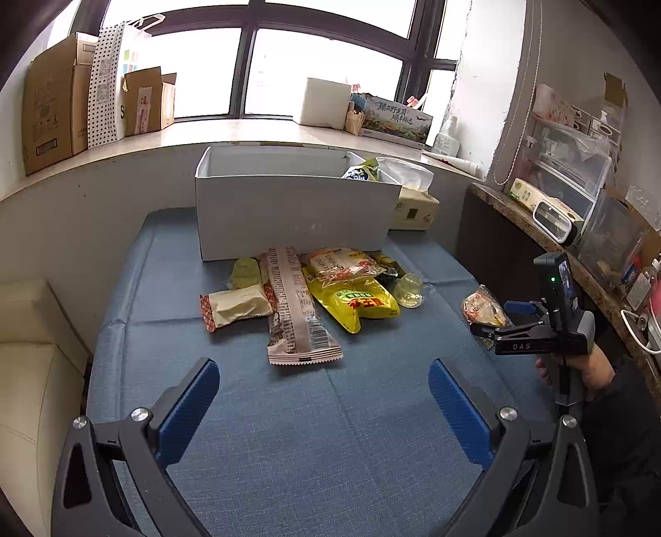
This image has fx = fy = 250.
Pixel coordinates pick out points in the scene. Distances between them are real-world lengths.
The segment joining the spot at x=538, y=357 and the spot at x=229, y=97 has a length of 117.4 cm.
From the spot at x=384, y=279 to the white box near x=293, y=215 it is 15.0 cm.
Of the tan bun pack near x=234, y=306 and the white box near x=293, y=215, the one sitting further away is the white box.
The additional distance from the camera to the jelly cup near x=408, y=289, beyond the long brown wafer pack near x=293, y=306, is 6.8 cm.
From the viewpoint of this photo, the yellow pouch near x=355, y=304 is 27.6 cm away.
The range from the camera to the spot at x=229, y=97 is 71.7 cm.
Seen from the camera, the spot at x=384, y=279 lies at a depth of 34.5 cm.
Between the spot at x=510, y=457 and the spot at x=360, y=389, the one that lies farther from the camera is the spot at x=360, y=389.
